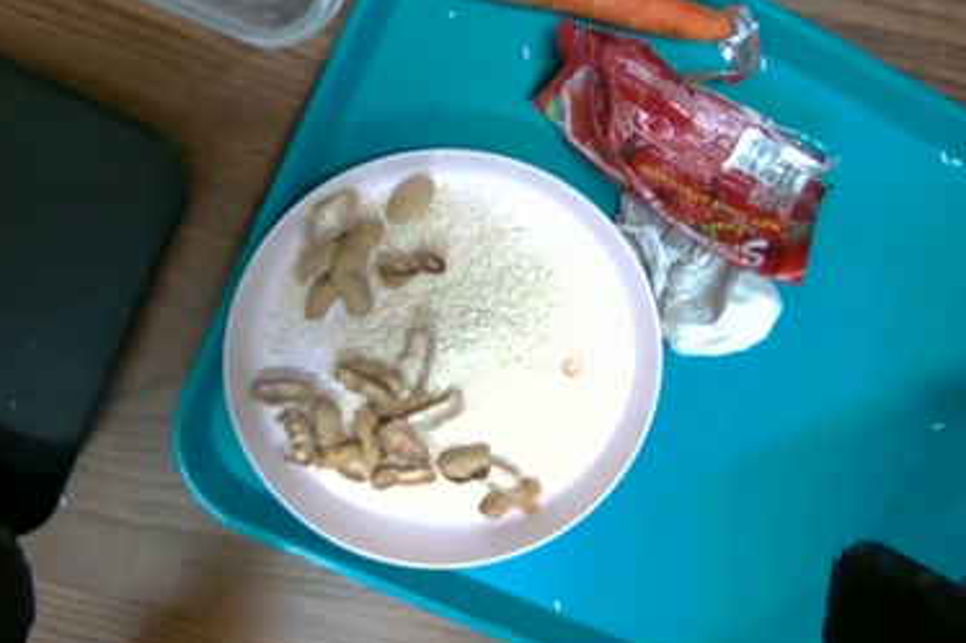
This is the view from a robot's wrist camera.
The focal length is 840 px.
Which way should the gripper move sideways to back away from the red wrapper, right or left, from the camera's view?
Left.

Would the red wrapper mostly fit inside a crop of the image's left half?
No.

